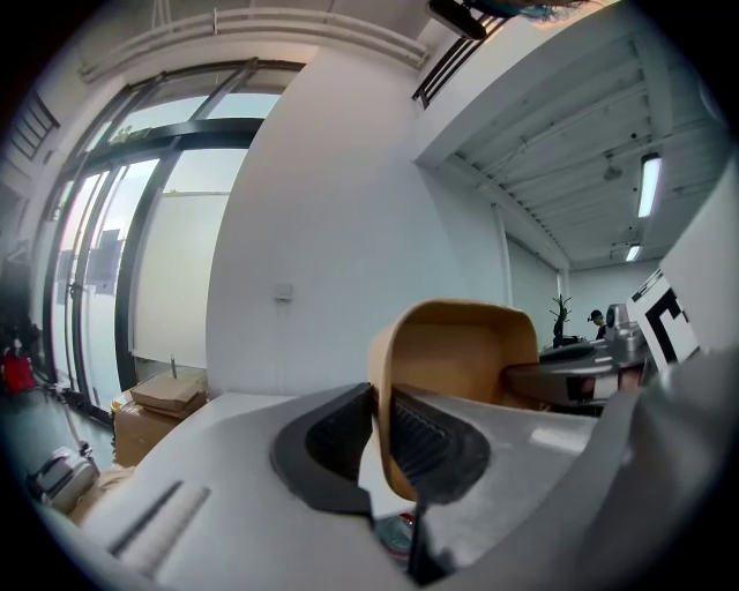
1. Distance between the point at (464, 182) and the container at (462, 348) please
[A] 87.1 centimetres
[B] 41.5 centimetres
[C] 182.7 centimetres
[C]
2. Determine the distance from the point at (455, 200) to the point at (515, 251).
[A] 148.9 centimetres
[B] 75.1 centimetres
[A]
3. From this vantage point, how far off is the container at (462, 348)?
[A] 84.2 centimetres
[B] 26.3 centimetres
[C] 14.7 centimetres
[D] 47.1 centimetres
[C]
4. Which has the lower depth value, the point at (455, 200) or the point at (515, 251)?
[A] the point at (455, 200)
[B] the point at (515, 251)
[A]
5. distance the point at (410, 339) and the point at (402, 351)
1.1 centimetres
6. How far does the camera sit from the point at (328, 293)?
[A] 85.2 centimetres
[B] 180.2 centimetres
[A]
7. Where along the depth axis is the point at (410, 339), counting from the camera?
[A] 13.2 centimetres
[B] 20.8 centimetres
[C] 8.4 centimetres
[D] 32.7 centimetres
[A]
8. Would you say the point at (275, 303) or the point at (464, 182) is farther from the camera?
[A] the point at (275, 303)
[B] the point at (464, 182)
[B]
